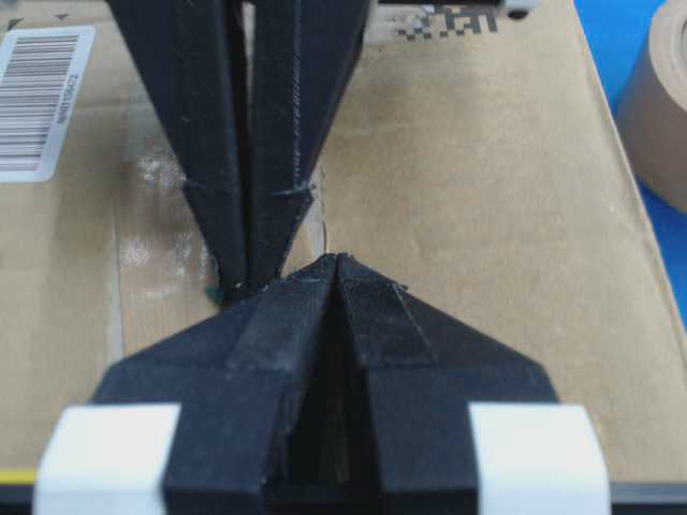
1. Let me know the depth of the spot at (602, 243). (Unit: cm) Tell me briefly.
Depth: 13.4cm.
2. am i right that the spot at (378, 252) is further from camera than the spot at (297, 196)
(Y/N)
Y.
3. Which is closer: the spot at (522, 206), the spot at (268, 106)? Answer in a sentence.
That's the spot at (268, 106).
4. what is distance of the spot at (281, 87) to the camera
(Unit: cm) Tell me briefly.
10.7cm or so.
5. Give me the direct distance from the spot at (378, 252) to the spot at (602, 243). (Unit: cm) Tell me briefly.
Looks like 4.4cm.
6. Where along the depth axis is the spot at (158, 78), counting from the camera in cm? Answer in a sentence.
I'd say 11.0cm.
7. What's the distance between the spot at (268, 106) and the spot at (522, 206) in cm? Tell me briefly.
~5.9cm
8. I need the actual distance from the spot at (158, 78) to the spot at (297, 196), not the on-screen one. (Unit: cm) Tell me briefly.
About 2.9cm apart.
